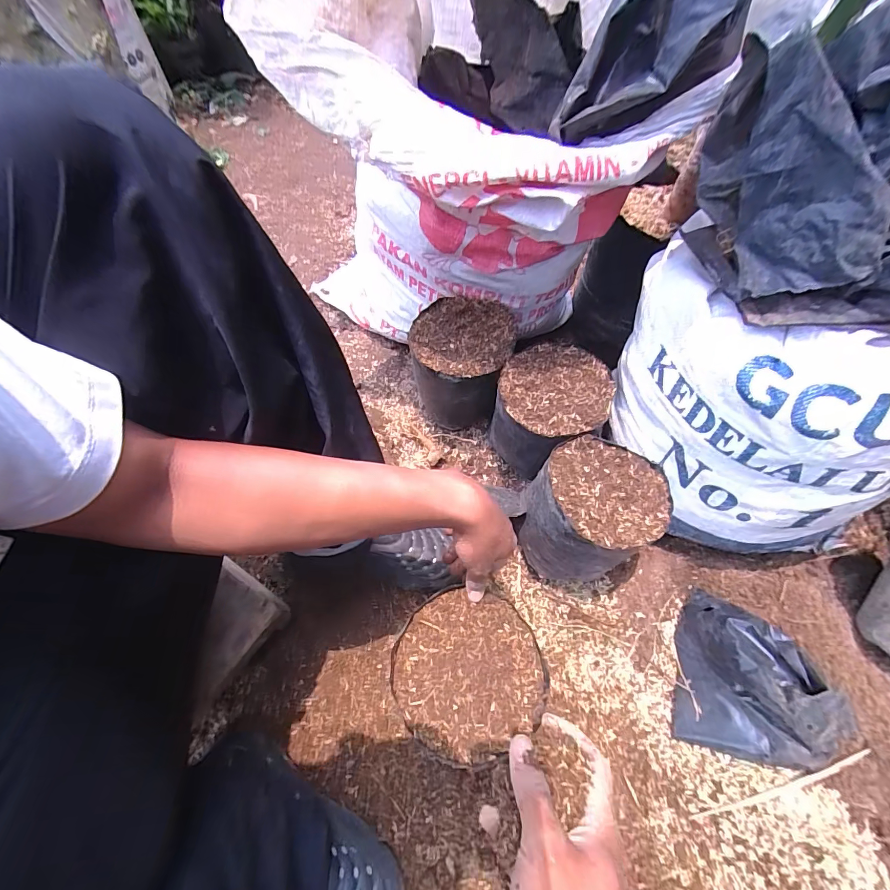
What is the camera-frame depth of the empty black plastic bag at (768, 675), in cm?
46.0
